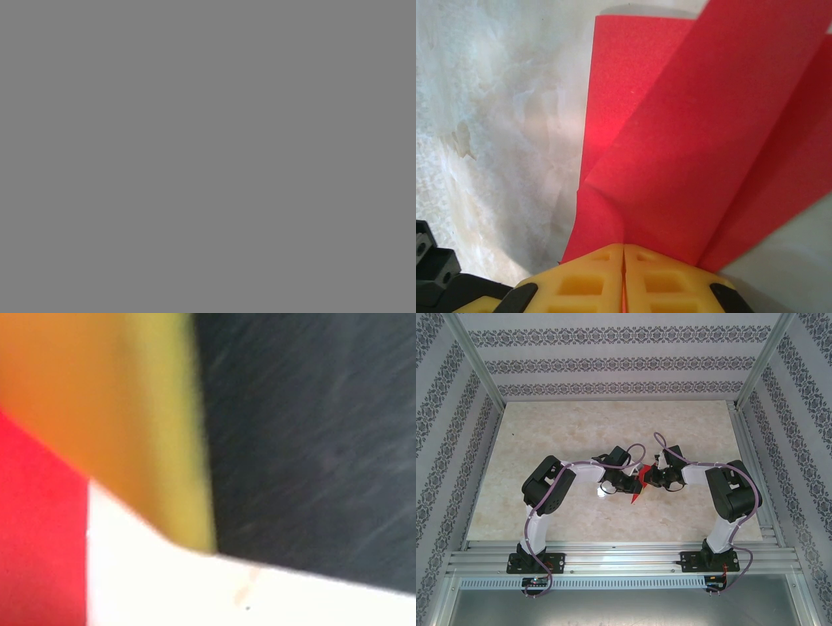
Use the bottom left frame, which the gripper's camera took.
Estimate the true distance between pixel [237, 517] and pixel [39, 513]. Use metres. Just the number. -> 0.045
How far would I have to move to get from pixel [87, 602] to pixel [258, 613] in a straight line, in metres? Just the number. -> 0.061
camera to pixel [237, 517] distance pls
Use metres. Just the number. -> 0.048
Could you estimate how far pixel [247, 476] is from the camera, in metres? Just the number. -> 0.046
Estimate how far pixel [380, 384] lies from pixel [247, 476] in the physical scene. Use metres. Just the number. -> 0.013
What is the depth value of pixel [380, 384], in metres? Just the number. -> 0.042
